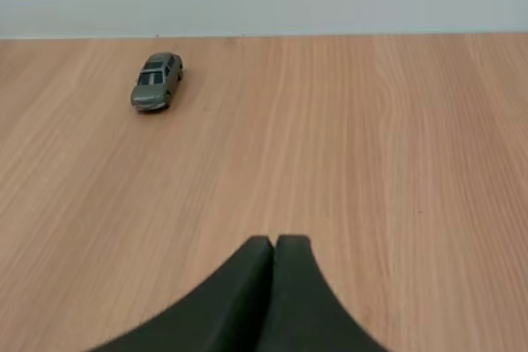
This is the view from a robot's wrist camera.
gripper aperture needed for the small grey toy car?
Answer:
27 mm
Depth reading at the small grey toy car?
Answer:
385 mm
